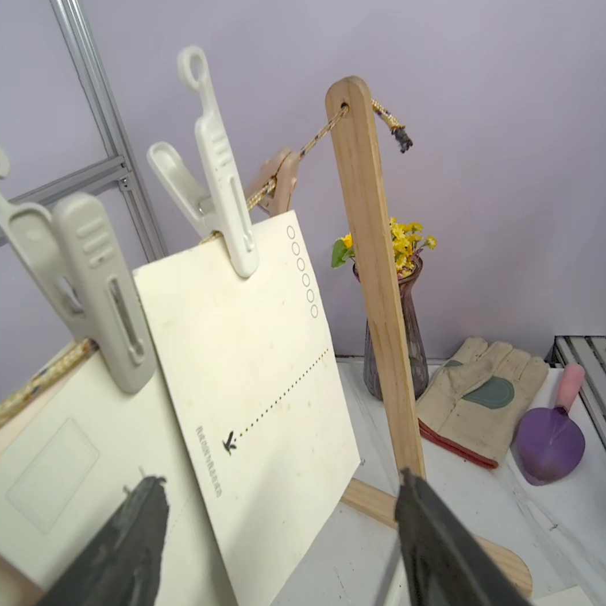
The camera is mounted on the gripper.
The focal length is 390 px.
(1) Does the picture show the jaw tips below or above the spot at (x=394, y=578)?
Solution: above
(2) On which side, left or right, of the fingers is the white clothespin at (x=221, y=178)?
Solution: left
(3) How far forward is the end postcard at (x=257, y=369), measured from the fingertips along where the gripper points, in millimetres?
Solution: 69 mm
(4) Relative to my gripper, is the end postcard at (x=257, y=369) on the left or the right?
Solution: left
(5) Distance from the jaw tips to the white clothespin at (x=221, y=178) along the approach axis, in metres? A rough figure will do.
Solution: 0.08 m
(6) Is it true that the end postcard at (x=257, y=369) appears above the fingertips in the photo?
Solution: yes
